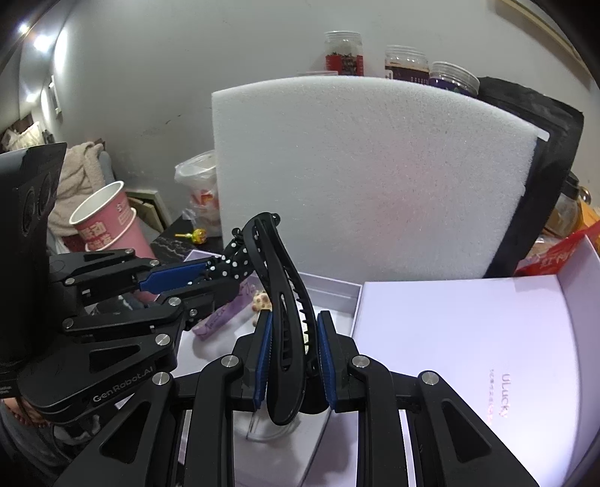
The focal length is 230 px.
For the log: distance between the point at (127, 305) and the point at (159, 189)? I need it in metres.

0.64

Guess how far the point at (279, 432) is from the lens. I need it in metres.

0.17

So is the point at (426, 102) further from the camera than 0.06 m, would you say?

Yes

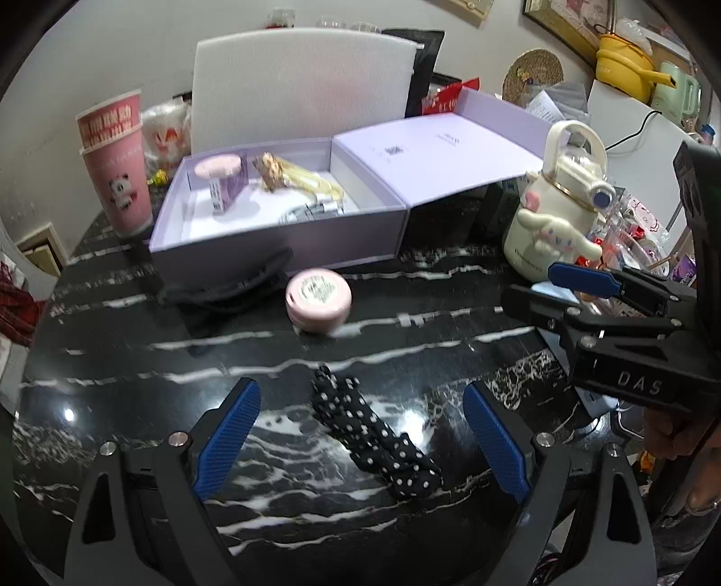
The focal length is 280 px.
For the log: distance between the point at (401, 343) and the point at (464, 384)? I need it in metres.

0.06

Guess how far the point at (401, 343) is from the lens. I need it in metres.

0.21

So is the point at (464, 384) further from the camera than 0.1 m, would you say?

Yes

